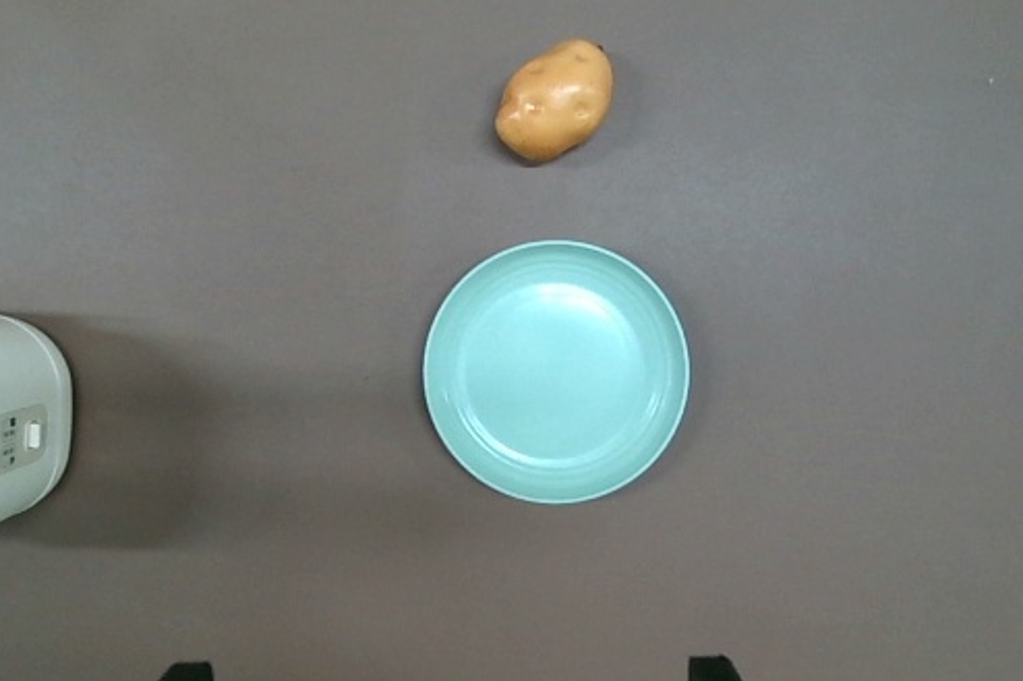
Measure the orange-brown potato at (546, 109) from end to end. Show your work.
Physical size ≈ 9.3 cm
Opposite edges: (509, 148), (604, 52)
Size in pixels = √((604 − 509)² + (148 − 52)²) = 135 px
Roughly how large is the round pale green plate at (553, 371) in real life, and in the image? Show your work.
Physical size ≈ 20.1 cm
Opposite edges: (423, 372), (690, 372)
Size in pixels = 690 − 423 = 267 px
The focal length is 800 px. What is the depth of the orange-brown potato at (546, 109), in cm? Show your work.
Depth = focal length × physical size / size in pixels = 800 × 9.3 / 135 = 55.1 cm
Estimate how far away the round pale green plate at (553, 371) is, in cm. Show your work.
Depth = focal length × physical size / size in pixels = 800 × 20.1 / 267 = 60.2 cm
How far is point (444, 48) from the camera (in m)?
0.599
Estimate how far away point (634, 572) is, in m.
0.639
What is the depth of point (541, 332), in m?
0.612
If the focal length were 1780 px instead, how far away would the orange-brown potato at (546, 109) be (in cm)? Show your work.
Depth = focal length × physical size / size in pixels = 1780 × 9.3 / 135 = 122.6 cm
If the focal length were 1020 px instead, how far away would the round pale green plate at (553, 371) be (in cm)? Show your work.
Depth = focal length × physical size / size in pixels = 1020 × 20.1 / 267 = 76.8 cm
